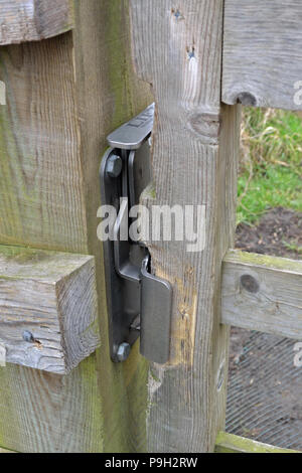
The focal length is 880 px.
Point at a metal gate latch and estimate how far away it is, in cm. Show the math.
Position in the image: (130, 256)
Edge pixels: (124, 125), (142, 354)
Apparent span = √((142 − 124)² + (354 − 125)²) = 230 px
Actual span ≈ 20.0 cm
Depth = focal length × actual span ÷ apparent span = 880 × 20.0 ÷ 230 = 76.5 cm
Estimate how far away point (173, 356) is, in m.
0.756
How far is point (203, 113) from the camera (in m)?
0.667
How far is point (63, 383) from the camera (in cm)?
80.1
